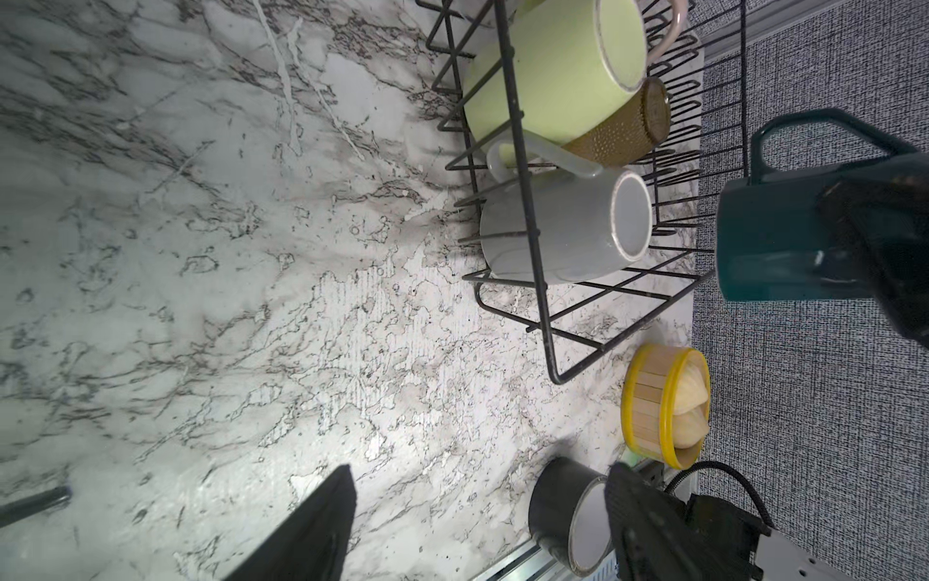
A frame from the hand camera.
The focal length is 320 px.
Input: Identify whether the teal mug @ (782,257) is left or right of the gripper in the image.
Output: Right.
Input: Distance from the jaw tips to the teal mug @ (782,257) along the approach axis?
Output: Approx. 12.5 centimeters.
